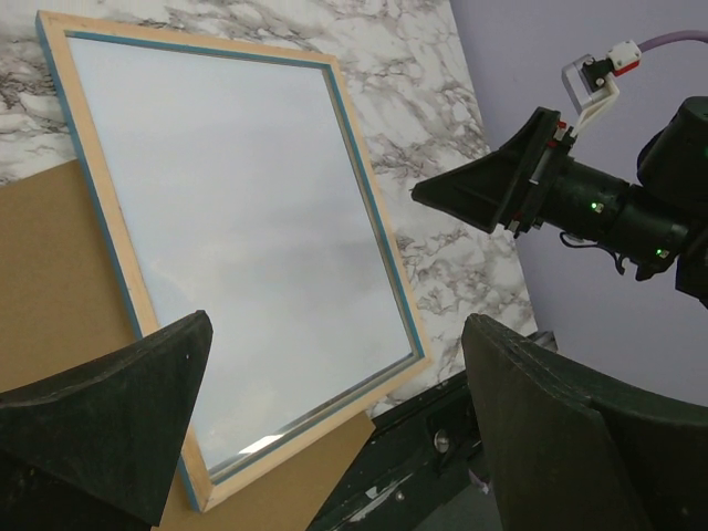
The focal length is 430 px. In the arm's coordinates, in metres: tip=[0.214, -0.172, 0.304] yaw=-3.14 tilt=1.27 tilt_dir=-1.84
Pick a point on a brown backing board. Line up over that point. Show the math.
Brown backing board: at (62, 309)
Spot straight below the gripper: (123, 371)
Error right in the picture ≈ -0.051 m
Error up in the picture ≈ 0.046 m
Picture right, in the arm's axes = (cos(yaw), sin(yaw)) = (cos(-3.14), sin(-3.14)) = (-1.000, -0.002)
Picture up, in the arm's axes = (-sin(yaw), cos(yaw)) = (0.002, -1.000)
Move = error right * picture right + error up * picture up = -0.051 * (-1.000, -0.002) + 0.046 * (0.002, -1.000) = (0.051, -0.046) m
Goal = tip + move = (0.214, -0.172) + (0.051, -0.046) = (0.265, -0.218) m
Length of the move = sqrt(0.051^2 + (-0.046)^2) = 0.069 m
Lined up before the move (within 0.02 m)? 0.069 >= 0.02, so no
